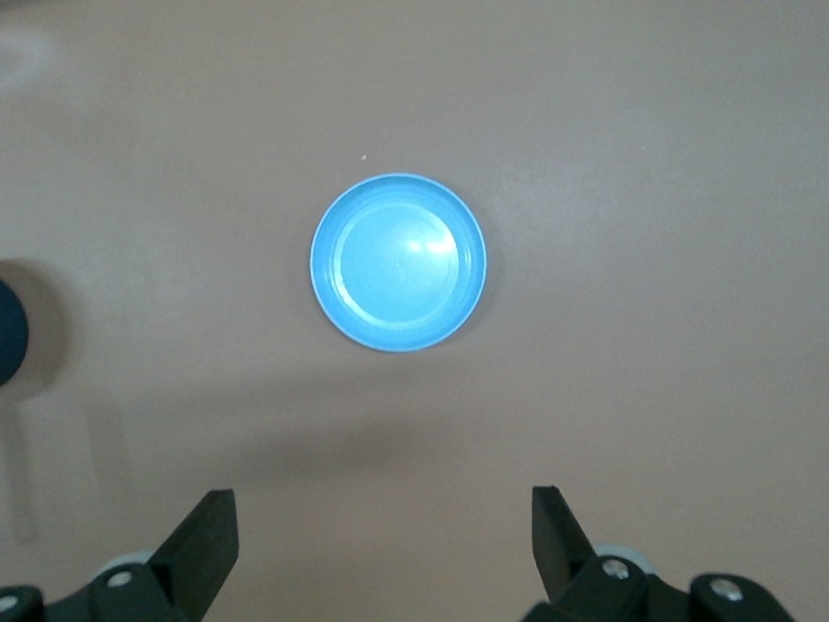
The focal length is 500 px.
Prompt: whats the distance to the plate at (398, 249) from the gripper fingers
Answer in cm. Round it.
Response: 43 centimeters

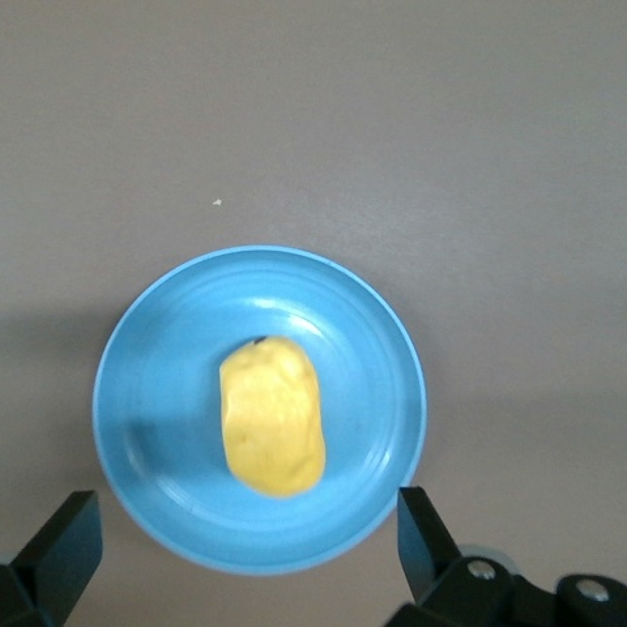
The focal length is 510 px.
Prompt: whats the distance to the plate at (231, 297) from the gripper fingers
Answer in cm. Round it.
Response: 16 centimeters

